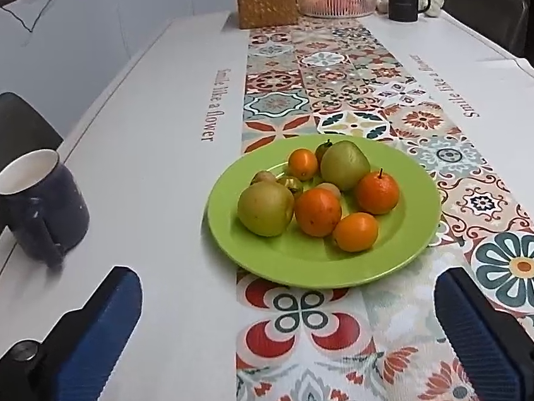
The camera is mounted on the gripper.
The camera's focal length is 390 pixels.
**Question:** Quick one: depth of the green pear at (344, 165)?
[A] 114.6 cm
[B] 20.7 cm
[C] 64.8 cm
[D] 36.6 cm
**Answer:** [D]

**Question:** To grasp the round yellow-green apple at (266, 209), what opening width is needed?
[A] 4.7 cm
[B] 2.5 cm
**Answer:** [A]

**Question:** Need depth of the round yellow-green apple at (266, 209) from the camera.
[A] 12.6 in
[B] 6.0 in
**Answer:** [A]

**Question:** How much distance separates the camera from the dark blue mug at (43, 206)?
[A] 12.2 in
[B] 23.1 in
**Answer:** [A]

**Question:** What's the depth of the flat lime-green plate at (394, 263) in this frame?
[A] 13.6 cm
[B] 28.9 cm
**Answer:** [B]

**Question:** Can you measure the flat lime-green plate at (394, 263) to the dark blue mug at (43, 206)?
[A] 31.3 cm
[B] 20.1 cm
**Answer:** [A]

